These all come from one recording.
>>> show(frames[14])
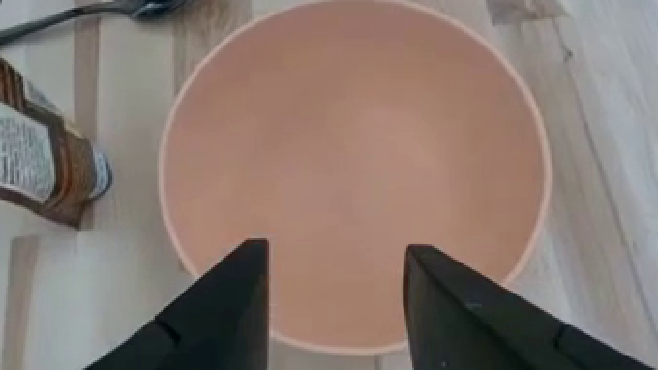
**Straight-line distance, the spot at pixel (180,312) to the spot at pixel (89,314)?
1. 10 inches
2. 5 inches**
1. 10 inches

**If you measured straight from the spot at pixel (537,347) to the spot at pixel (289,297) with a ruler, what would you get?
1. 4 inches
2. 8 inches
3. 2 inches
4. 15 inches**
2. 8 inches

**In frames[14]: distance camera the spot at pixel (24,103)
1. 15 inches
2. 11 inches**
2. 11 inches

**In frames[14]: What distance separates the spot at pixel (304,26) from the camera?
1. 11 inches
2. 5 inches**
1. 11 inches

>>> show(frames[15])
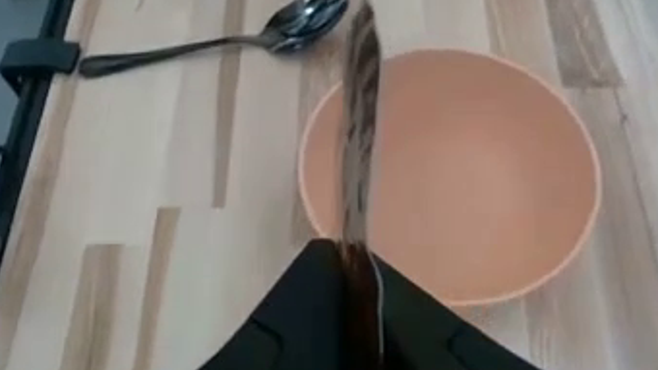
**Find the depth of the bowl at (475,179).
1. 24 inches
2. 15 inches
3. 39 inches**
2. 15 inches

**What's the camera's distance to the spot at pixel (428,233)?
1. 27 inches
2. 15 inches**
2. 15 inches

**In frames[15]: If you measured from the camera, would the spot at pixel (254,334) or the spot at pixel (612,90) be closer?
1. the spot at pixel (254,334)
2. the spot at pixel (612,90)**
1. the spot at pixel (254,334)

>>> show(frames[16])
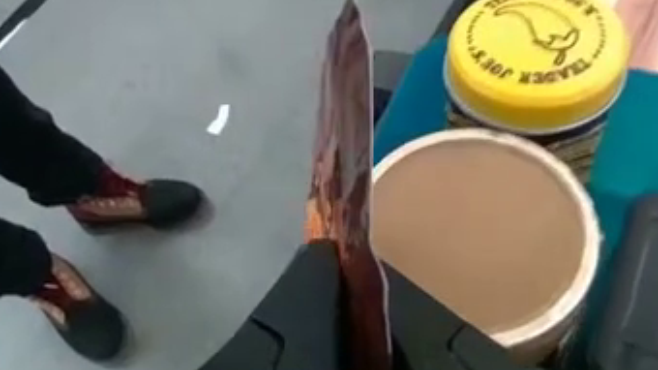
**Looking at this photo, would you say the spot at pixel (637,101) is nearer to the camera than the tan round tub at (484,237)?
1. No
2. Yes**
1. No

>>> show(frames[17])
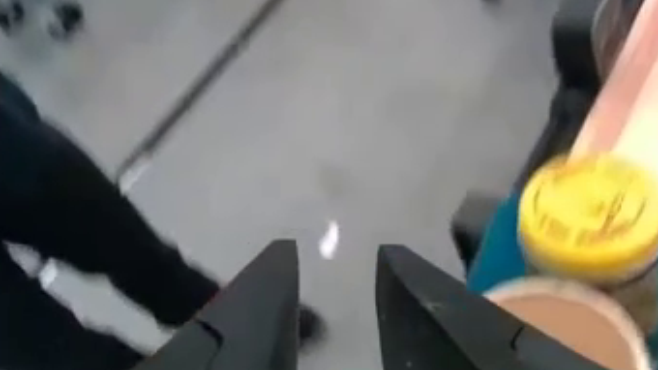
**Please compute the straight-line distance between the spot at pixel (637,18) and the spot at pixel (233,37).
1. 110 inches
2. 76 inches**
2. 76 inches

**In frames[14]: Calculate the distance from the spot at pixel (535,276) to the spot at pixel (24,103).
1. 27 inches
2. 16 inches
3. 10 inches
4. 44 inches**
3. 10 inches

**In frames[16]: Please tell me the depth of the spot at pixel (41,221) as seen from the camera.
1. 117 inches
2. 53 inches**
2. 53 inches

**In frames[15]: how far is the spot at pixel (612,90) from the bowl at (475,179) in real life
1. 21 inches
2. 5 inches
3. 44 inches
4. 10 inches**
2. 5 inches

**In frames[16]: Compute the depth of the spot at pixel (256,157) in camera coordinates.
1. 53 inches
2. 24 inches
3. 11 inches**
1. 53 inches

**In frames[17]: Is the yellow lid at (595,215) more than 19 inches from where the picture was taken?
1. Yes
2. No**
2. No

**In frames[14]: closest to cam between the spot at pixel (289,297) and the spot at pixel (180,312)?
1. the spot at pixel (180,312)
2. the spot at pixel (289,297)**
1. the spot at pixel (180,312)

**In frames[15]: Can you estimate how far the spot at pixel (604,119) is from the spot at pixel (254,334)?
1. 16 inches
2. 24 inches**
1. 16 inches

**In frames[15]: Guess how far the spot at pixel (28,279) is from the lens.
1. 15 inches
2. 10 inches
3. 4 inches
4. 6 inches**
1. 15 inches

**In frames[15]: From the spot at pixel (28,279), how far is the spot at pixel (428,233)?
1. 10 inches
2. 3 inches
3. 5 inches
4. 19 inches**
1. 10 inches

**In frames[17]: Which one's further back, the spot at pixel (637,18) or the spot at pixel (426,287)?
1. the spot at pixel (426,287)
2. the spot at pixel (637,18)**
2. the spot at pixel (637,18)

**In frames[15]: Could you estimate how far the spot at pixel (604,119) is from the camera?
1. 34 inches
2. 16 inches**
2. 16 inches

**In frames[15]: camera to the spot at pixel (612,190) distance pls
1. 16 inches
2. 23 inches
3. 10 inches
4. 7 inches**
1. 16 inches

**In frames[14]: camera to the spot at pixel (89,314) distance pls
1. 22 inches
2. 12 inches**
2. 12 inches

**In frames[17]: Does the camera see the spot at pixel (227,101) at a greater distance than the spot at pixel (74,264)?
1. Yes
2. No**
1. Yes

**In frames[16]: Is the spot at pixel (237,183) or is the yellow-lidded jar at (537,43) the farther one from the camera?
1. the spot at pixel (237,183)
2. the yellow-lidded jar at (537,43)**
1. the spot at pixel (237,183)

